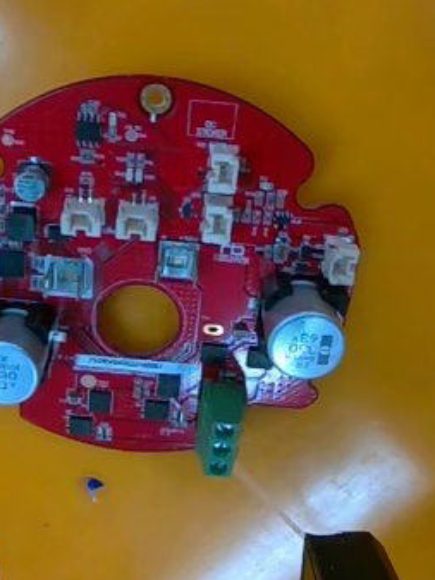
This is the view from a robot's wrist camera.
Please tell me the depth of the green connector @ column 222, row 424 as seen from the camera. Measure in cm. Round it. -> I'd say 15 centimetres.
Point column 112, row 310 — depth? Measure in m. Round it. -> Around 0.15 metres.
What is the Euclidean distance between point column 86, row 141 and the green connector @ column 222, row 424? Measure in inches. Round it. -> About 3 inches, straight-line.
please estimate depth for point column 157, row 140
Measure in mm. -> It's roughly 133 millimetres from the lens.
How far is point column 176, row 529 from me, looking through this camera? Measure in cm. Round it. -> The camera is 18 centimetres from point column 176, row 529.
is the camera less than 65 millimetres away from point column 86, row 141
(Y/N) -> N
